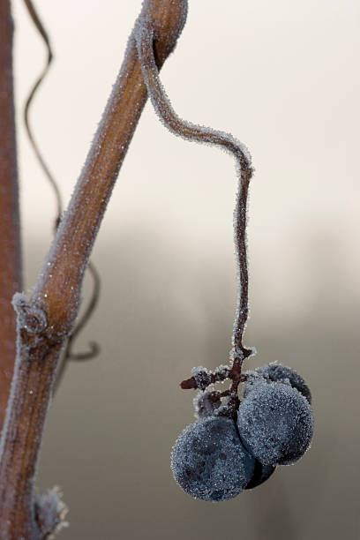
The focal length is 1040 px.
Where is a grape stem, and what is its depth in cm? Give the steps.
Pixel: (241, 195)
Endpoints: (143, 18), (236, 391)
Span in the image = sqrt((236 - 143)^2 + (391 - 18)^2) = 384 px
Real span: about 5.5 cm
Distance from the camera = focal length * real span / span in the image = 1040 * 5.5 / 384 = 14.9 cm
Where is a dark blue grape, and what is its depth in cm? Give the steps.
Pixel: (212, 460)
Endpoints: (195, 422), (228, 498)
Span in the image = sqrt((228 - 195)^2 + (498 - 422)^2) = 83 px
Real span: about 1.3 cm
Distance from the camera = focal length * real span / span in the image = 1040 * 1.3 / 83 = 16.3 cm
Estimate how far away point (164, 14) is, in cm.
15.4
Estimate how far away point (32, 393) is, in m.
0.161
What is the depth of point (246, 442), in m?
0.160
